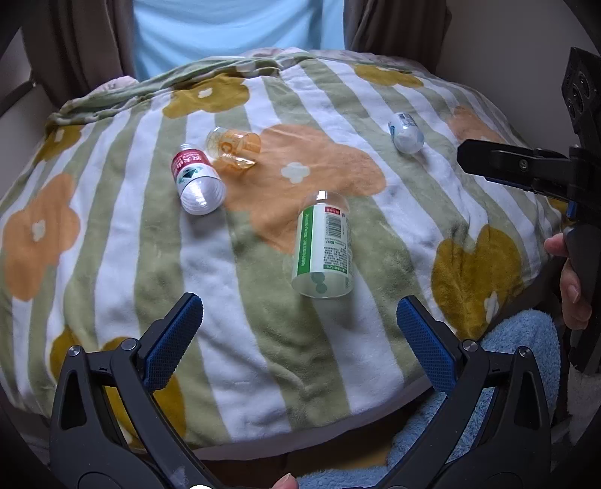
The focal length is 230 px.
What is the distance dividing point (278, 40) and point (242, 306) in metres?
1.21

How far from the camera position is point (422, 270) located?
10.22 inches

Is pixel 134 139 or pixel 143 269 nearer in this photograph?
pixel 143 269

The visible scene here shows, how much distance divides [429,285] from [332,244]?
0.486 feet

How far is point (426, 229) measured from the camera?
11.26 inches

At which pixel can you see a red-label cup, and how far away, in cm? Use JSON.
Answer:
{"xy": [195, 182], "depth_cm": 25.8}

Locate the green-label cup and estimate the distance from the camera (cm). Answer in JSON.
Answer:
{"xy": [323, 246], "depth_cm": 21.3}

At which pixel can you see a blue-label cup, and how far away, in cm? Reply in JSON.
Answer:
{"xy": [406, 132], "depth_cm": 36.0}

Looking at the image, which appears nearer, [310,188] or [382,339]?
[382,339]

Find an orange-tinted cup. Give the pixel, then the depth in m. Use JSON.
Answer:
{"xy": [233, 149], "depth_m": 0.318}

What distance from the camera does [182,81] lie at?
0.54 metres

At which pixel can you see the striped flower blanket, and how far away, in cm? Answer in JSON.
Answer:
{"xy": [123, 263], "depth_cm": 24.5}

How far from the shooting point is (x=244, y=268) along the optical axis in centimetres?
26.1

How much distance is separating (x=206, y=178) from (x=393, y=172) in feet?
0.94

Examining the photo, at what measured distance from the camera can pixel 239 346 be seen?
0.21 meters

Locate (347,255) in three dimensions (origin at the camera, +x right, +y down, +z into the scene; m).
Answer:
(0.045, 0.024, 0.218)

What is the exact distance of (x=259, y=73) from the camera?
0.56 meters

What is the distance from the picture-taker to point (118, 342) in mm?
182

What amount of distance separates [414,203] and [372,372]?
24.1cm

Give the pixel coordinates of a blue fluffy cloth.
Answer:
(529,331)

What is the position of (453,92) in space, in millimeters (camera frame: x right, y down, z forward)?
(484, -438, 518)

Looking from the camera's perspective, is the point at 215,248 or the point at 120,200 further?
the point at 120,200

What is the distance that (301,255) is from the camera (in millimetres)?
219
